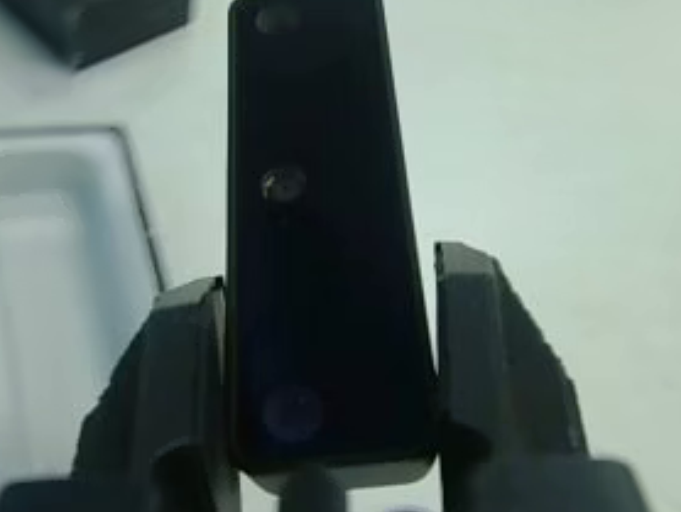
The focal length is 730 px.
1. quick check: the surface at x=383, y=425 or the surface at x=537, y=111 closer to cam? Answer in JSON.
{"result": "surface at x=383, y=425"}
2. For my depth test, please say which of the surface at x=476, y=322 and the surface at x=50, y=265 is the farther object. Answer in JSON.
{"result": "surface at x=50, y=265"}
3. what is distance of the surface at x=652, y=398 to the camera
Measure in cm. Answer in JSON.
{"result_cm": 22.9}
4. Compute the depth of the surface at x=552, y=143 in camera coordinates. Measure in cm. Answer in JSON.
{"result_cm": 28.6}
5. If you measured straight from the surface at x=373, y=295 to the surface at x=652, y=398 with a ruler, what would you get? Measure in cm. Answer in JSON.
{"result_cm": 16.3}
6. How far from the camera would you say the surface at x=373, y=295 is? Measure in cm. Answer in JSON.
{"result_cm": 10.3}
